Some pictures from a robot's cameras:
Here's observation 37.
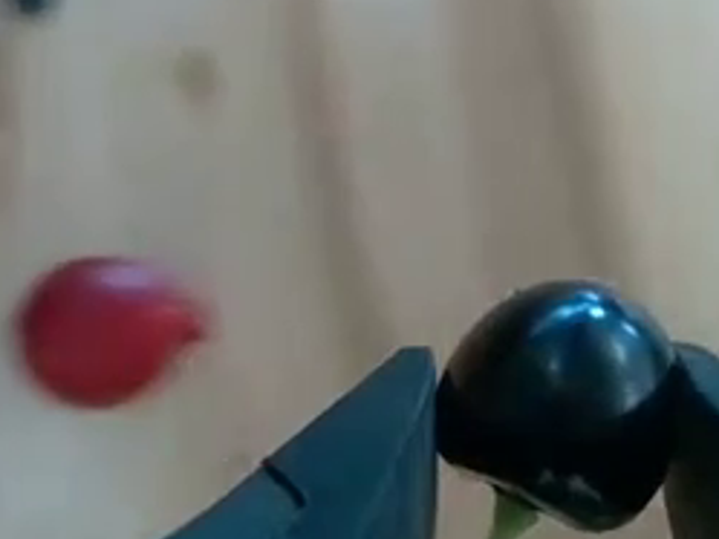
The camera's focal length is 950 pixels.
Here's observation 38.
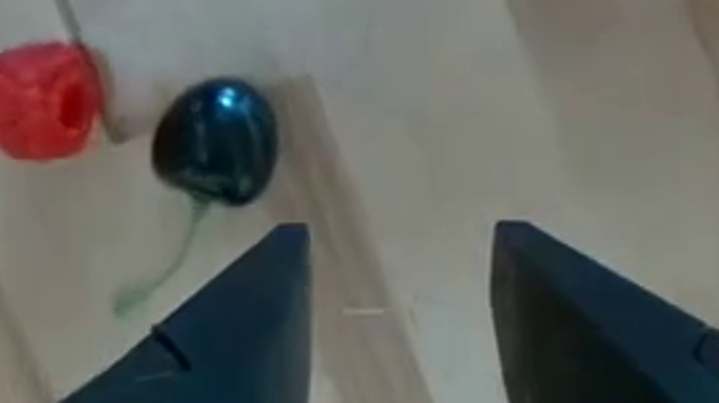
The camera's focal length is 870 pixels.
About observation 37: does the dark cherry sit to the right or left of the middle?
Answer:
Right
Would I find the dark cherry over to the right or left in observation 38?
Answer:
Left
